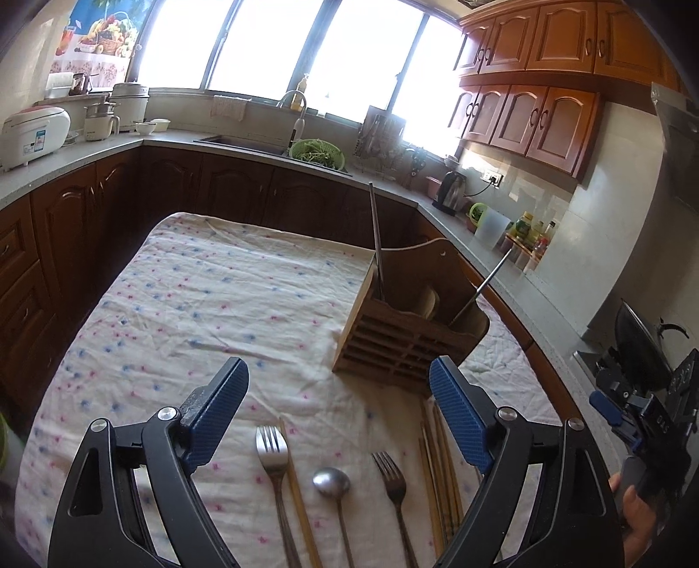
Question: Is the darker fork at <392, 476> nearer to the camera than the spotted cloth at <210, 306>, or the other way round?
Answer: the darker fork

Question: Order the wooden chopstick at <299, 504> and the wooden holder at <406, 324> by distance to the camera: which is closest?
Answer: the wooden chopstick

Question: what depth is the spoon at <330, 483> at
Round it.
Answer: approximately 8 inches

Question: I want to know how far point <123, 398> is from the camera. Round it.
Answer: approximately 7 inches

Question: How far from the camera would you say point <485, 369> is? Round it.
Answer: approximately 16 inches

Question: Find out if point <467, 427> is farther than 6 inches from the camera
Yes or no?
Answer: no

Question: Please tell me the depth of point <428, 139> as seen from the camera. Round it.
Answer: approximately 68 inches

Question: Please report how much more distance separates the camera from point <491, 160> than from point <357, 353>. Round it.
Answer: approximately 46 inches

